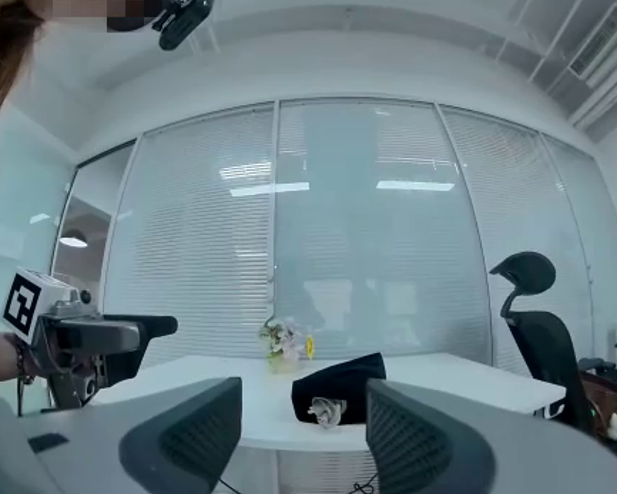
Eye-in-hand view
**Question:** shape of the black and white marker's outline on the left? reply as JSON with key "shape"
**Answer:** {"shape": "square"}

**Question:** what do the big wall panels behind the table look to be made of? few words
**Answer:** glass, with blinds behind

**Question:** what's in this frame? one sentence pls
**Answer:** A wrist or gripper camera view of a white table with a small bunch of flowers and a black item with a pale rosette on it, in an office with glass walls and blinds, with a black chair on the right and another gripper on the left.

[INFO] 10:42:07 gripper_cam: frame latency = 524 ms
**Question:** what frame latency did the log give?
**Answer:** The log gives a frame latency of 524 ms.

**Question:** So which is further, point 136,137 or point 168,321? Tell me briefly.
**Answer:** That would be point 136,137.

**Question:** How far back from the lens is the point at 342,386? Tell me briefly.
**Answer:** Somewhere near 333 mm.

